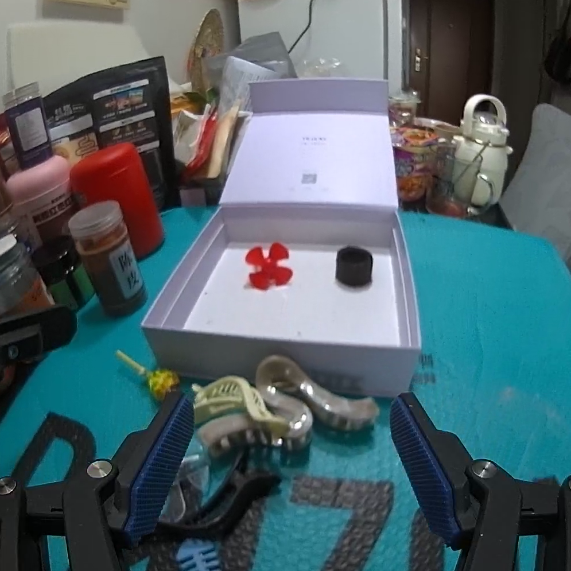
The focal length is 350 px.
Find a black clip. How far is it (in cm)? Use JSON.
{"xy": [231, 502], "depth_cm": 19.2}
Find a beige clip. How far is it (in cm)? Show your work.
Pixel: (317, 399)
Endpoints: (256, 369), (370, 425)
Size in pixels = sqrt((370 - 256)**2 + (425 - 369)**2) = 127 px
True size ~ 9.0 cm
Distance from the camera = focal length * true size / size in pixels = 350 * 9.0 / 127 = 24.8 cm
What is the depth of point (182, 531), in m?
0.181
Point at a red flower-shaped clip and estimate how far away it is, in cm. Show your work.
Pixel: (268, 267)
Endpoints: (266, 250), (272, 287)
Size in pixels = sqrt((272 - 266)**2 + (287 - 250)**2) = 37 px
True size ~ 4.0 cm
Distance from the camera = focal length * true size / size in pixels = 350 * 4.0 / 37 = 37.8 cm
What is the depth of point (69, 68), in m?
0.431
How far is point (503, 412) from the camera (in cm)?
24.6
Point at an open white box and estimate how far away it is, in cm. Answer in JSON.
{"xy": [277, 350], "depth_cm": 25.7}
